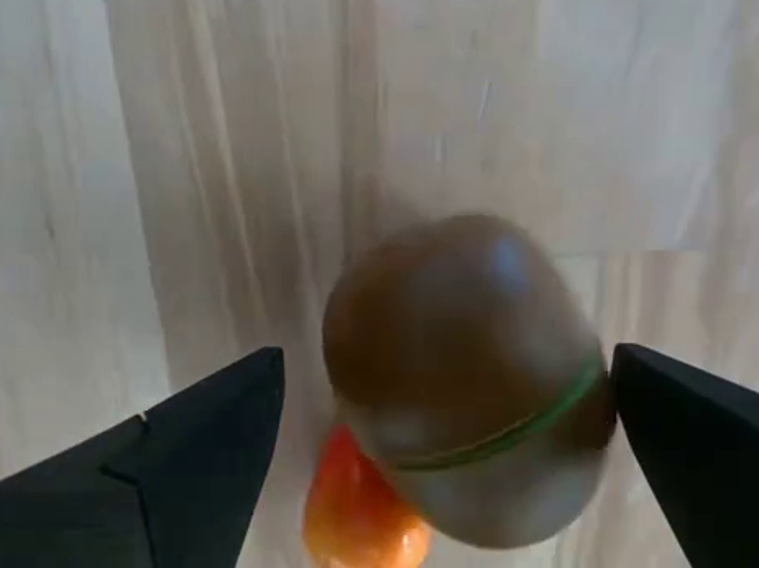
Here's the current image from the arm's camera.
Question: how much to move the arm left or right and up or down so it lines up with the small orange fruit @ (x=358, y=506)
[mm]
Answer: It needs 21 mm to the left and 32 mm down.

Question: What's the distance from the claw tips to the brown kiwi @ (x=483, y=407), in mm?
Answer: About 19 mm from the brown kiwi @ (x=483, y=407).

